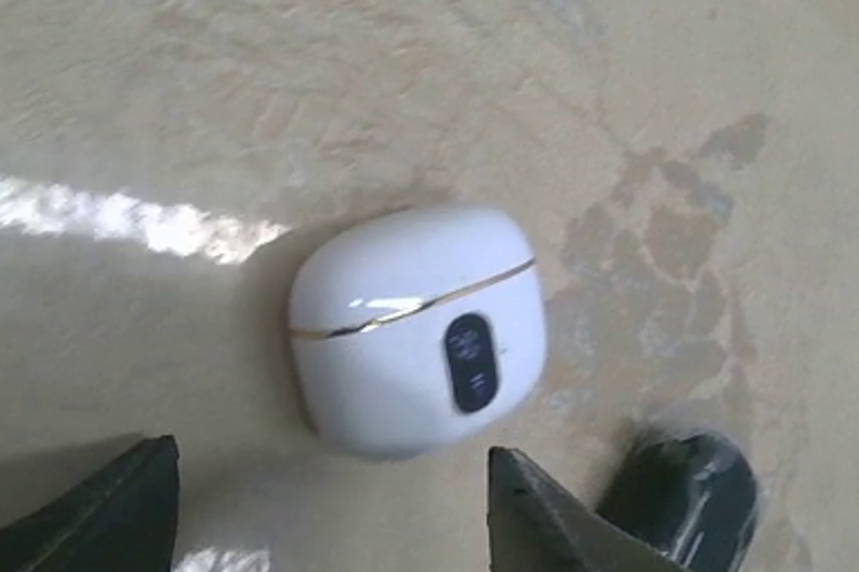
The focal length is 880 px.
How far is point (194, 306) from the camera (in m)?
0.155
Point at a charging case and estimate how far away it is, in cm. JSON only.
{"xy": [416, 310], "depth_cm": 15.3}
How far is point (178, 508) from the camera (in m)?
0.144
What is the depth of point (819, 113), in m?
0.271
